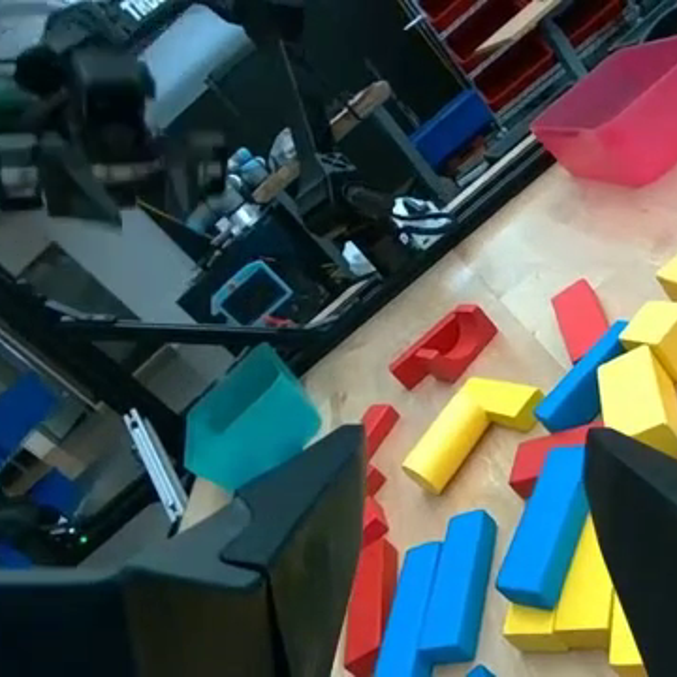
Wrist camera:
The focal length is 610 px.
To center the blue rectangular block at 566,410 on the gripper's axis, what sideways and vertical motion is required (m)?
It's 0.067 meters right and 0.098 meters down in the gripper's frame.

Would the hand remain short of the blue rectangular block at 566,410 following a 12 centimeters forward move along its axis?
Yes

